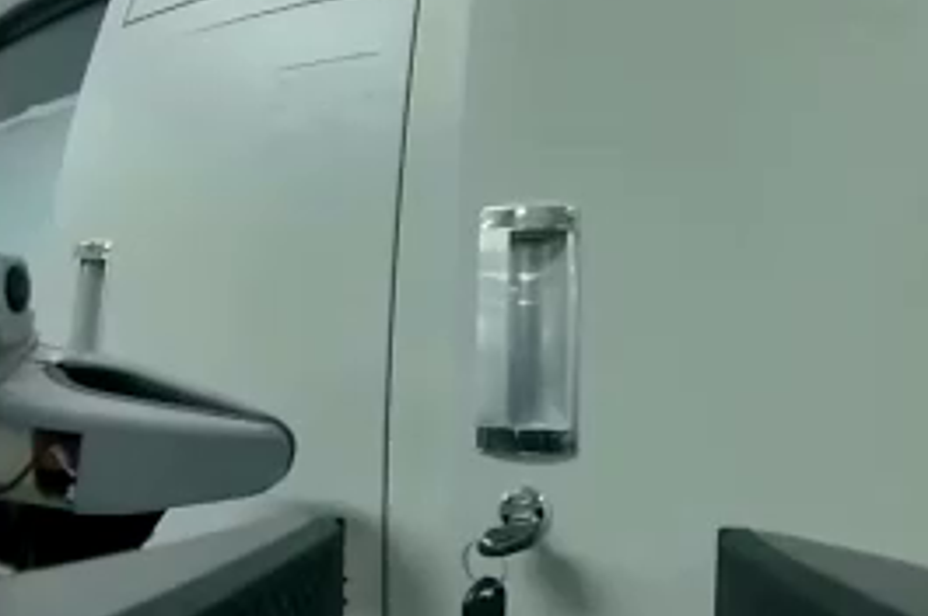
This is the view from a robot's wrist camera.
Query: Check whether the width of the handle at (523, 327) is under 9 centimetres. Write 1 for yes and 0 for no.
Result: 1
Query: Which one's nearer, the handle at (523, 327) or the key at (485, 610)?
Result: key
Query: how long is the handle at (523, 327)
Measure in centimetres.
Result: 11.1
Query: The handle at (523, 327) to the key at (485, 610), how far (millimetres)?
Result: 114
